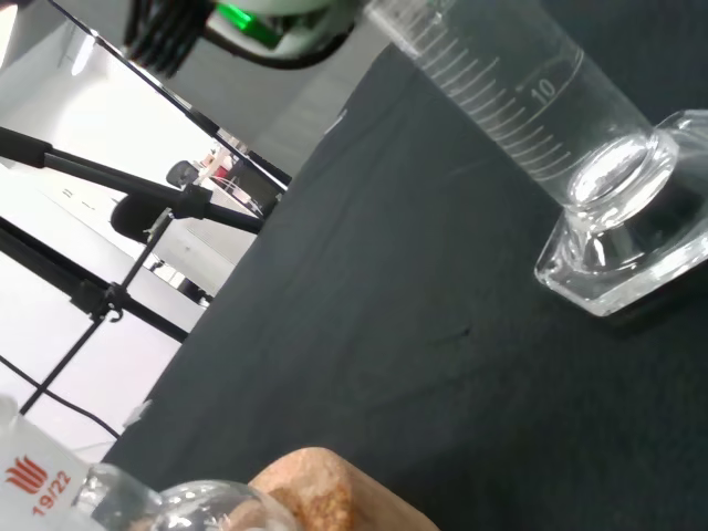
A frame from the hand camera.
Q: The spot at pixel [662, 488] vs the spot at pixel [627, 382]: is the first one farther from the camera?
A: No
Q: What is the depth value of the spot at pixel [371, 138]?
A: 54.3 centimetres
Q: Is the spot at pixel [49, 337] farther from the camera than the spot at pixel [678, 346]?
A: Yes
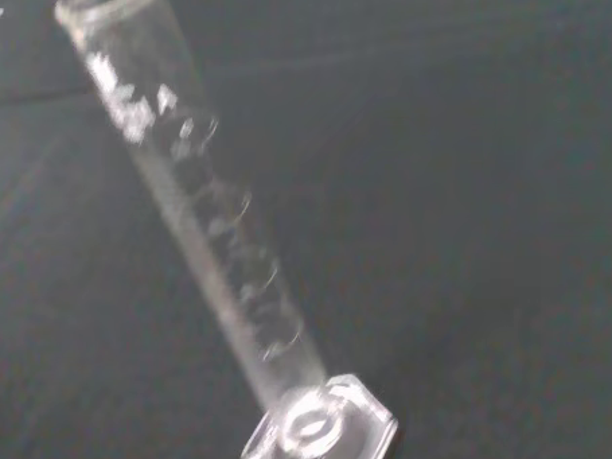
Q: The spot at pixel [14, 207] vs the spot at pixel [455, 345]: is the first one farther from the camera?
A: Yes
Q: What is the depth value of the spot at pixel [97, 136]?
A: 58.6 centimetres
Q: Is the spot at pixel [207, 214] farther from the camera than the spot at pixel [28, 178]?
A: No
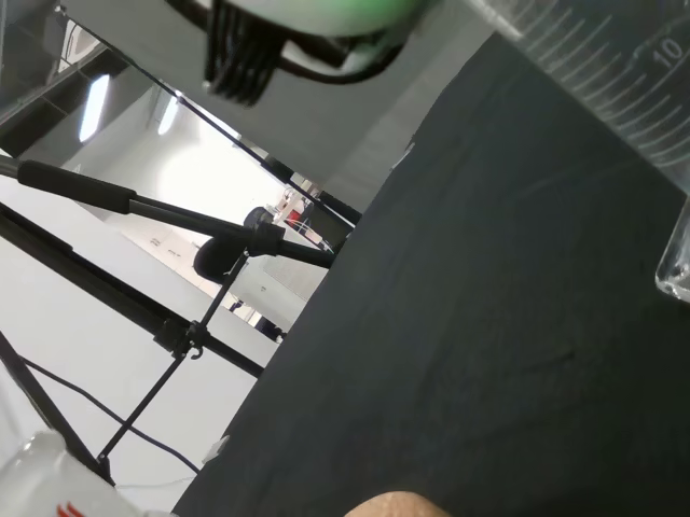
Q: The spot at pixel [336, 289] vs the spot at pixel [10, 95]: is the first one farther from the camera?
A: No
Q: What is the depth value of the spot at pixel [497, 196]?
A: 32.8 centimetres
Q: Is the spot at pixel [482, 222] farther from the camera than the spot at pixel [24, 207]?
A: No
